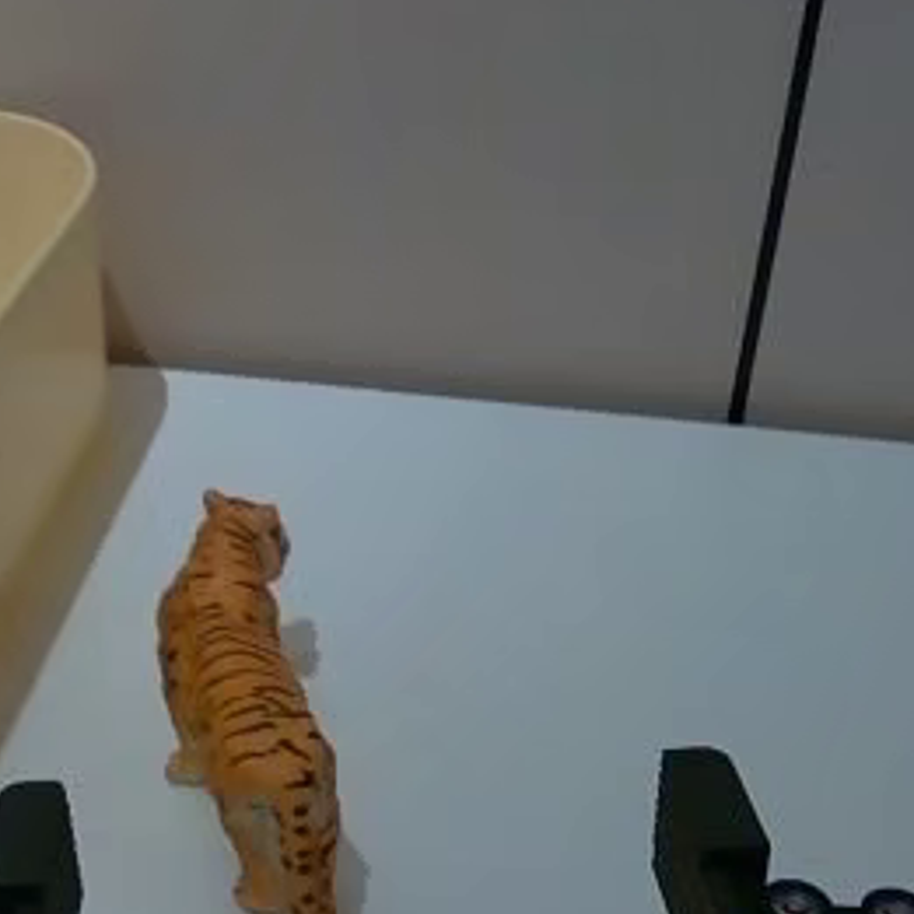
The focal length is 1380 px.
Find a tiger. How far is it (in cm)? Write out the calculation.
Location: (250, 730)
Edges: (206, 790), (335, 774)
Apparent size = √((335 - 206)² + (790 - 774)²) = 130 px
Physical size ≈ 2.4 cm
Depth = focal length · physical size / apparent size = 1380 · 2.4 / 130 = 25.5 cm
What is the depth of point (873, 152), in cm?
35.4
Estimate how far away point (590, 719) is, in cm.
32.6
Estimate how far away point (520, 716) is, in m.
0.33
